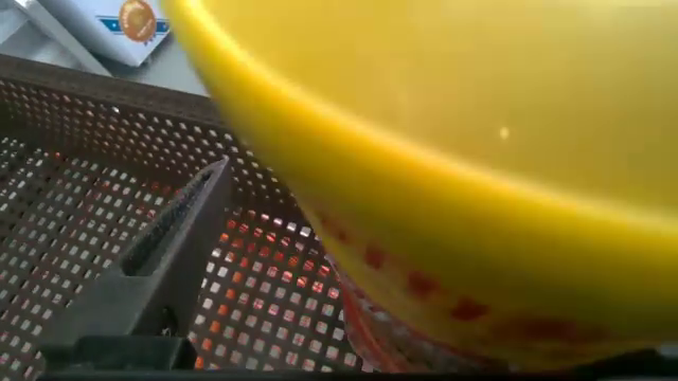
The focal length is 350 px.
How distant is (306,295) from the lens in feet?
0.771

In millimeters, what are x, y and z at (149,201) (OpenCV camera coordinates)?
(-151, 4, 280)

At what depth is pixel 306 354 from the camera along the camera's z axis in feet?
0.722

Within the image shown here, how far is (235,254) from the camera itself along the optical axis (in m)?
0.253

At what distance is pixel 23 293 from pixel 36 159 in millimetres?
126

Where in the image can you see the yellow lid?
[456,148]

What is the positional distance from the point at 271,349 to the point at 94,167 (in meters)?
0.228

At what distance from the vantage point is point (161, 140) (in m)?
0.244

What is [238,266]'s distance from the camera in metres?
0.249

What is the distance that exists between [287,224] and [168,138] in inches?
3.99

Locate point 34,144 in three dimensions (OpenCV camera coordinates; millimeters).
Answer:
(-280, -48, 320)

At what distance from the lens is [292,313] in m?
0.232

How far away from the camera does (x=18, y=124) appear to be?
30.6 cm

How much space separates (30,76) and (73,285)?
15.9 centimetres

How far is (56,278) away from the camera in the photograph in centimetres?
26.5
